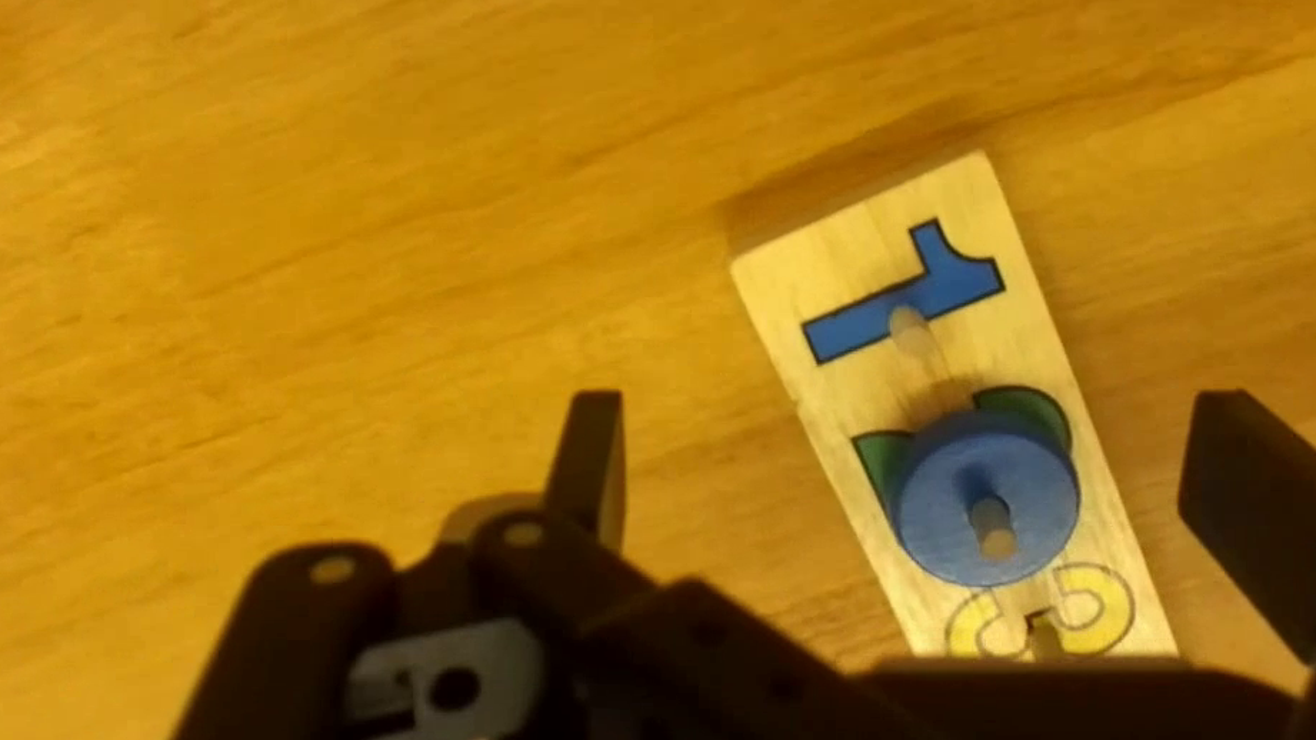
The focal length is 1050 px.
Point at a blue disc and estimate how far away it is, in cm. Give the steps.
Pixel: (979, 456)
Endpoints: (905, 460), (1066, 540)
Apparent span = √((1066 - 905)² + (540 - 460)²) = 180 px
Physical span ≈ 3.7 cm
Distance from the camera = focal length · physical span / apparent span = 1050 · 3.7 / 180 = 21.6 cm
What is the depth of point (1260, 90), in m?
0.201
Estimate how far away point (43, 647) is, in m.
0.255
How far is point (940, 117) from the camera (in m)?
0.204
